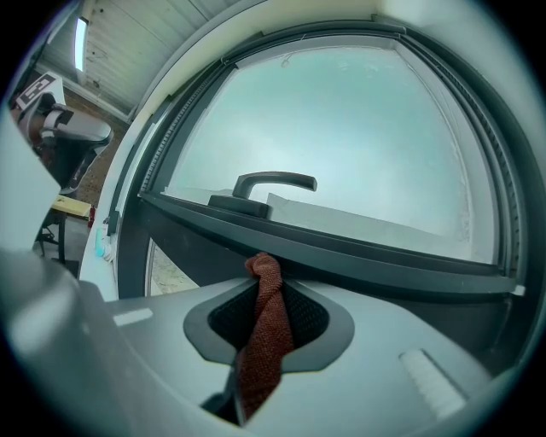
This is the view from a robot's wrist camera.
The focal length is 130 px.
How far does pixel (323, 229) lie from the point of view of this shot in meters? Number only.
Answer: 0.165
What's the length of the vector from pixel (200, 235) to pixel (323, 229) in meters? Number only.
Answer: 0.166
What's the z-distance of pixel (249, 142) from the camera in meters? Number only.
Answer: 0.258
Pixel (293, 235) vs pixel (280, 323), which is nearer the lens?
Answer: pixel (280, 323)
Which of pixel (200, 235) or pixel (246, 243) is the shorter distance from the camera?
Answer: pixel (246, 243)
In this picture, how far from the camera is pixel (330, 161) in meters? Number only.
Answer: 0.181
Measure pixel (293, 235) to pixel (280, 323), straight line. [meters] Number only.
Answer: 0.072
